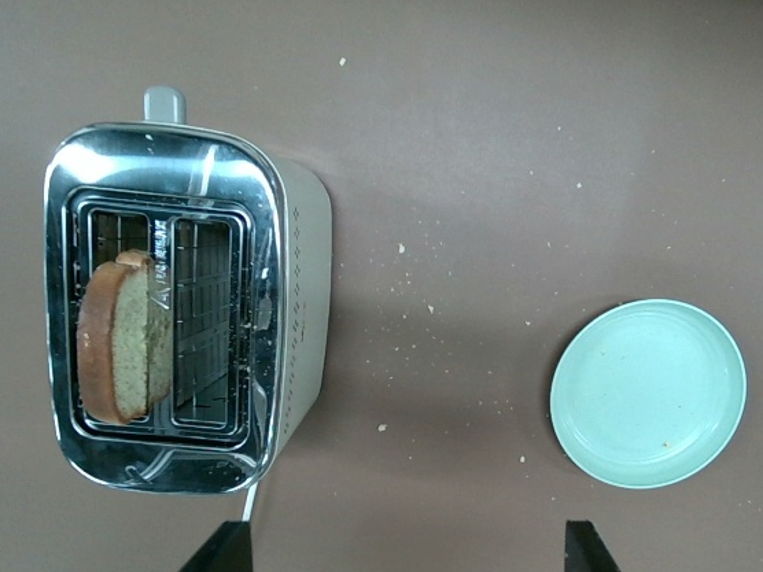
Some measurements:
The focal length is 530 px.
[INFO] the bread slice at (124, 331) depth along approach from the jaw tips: 6.0 inches
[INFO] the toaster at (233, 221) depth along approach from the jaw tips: 7.0 inches
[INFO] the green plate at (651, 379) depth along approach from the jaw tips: 14.9 inches
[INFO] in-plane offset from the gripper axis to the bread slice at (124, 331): left: 7.0 inches; up: 1.9 inches
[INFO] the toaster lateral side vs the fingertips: left
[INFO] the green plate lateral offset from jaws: right: 8.8 inches
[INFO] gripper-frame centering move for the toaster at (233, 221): left: 4.8 inches; up: 4.6 inches
